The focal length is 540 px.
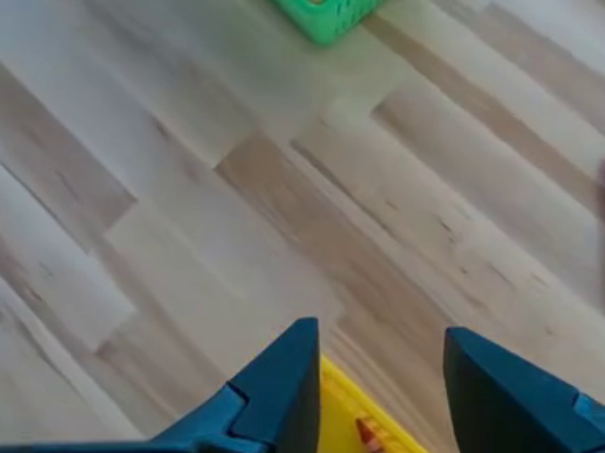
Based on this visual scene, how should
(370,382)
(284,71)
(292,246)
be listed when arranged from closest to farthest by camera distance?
(370,382) → (292,246) → (284,71)

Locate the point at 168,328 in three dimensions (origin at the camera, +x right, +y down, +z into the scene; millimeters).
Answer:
(-75, 59, 309)

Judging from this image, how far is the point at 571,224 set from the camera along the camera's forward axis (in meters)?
0.299

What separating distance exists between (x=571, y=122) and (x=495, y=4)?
0.307 feet

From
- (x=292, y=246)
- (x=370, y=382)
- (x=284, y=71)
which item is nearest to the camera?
(x=370, y=382)

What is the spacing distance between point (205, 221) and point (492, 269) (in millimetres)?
170

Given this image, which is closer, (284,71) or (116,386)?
(116,386)

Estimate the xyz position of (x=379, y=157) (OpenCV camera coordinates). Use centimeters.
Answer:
(4.7, -4.1, 32.4)

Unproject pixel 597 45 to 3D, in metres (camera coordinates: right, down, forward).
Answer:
(0.186, -0.114, 0.328)

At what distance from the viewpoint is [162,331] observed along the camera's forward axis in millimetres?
309

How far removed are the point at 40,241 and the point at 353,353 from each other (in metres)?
0.198

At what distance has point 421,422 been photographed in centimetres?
27.9

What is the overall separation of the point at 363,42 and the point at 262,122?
0.274 feet

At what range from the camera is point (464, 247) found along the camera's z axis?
303mm

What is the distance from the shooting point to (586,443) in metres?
0.059

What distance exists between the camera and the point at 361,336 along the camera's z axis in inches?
11.63

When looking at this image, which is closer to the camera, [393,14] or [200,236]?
[200,236]

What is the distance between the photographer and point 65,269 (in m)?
0.326

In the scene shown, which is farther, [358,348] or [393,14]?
[393,14]

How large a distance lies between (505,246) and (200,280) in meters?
0.177

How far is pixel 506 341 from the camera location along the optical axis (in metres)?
0.285

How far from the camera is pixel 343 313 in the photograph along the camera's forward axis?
11.81 inches

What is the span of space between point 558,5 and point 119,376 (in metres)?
0.352
